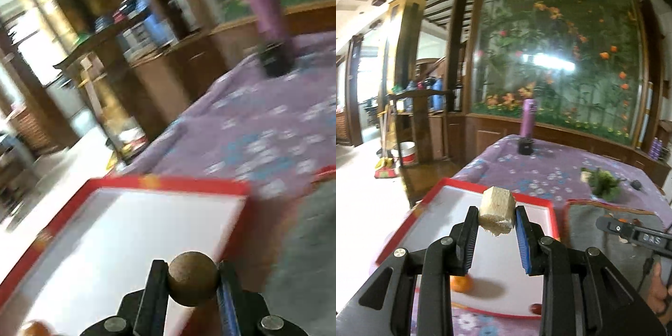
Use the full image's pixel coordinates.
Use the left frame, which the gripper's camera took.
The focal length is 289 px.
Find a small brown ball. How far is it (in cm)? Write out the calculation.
Position in the image: (193, 278)
Endpoints: (193, 251), (193, 307)
Apparent size = 307 - 251 = 56 px
Physical size ≈ 2.3 cm
Depth = focal length * physical size / apparent size = 289 * 2.3 / 56 = 11.9 cm
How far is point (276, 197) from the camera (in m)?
0.281
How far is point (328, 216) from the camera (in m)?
0.220
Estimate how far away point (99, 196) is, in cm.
41.6
